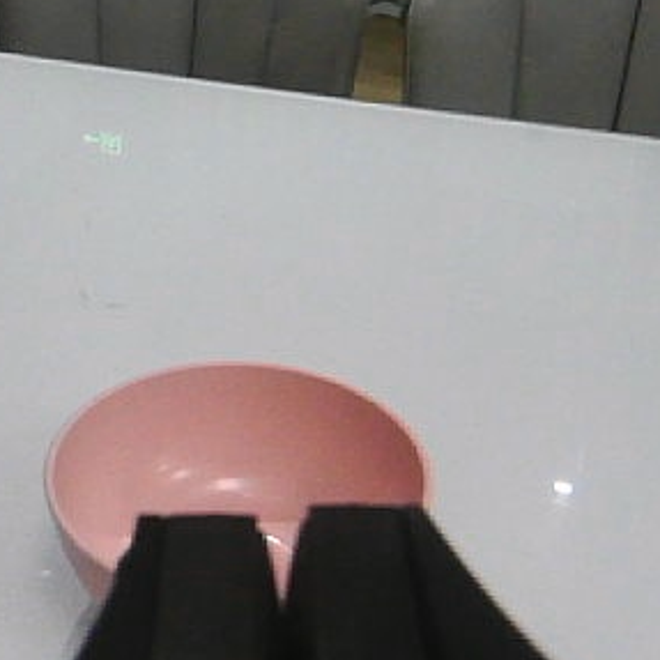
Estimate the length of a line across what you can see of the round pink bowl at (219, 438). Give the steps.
Physical size ≈ 13.4 cm
Opposite edges: (46, 485), (425, 465)
Size in pixels = √((425 − 46)² + (485 − 465)²) = 380 px
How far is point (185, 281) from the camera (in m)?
0.640
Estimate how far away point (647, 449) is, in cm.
50.9
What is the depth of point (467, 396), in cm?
54.2
